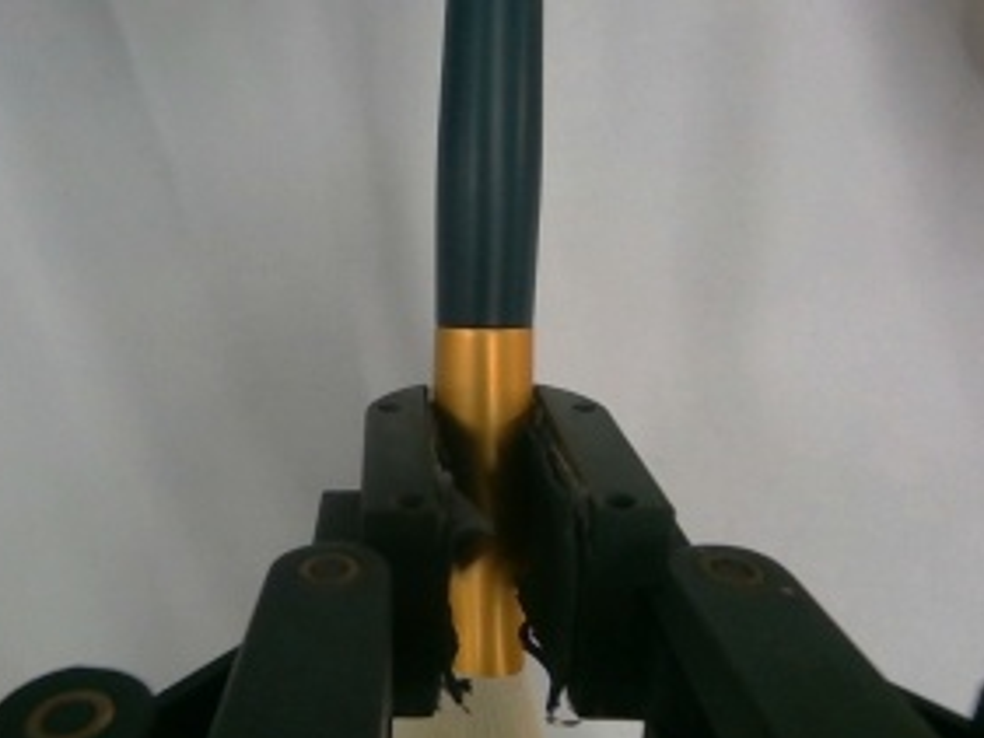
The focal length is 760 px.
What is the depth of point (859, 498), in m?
0.169
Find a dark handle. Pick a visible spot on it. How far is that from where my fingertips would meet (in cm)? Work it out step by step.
Where the fingertips would meet: at (468, 463), depth ≈ 11.2 cm
Dark handle: at (477, 264), depth ≈ 9.4 cm
Forward = object depth − fingertip depth = 9.4 − 11.2 = -1.8 cm
Right of the fingertips ≈ 0.0 cm
Down from the fingertips ≈ -2.6 cm
Straight-line distance = √(forward² + right² + down²) = √((-1.8)² + 0.0² + (-2.6)²) = 3.2 cm
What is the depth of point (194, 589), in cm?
19.0
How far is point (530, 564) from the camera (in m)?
0.096
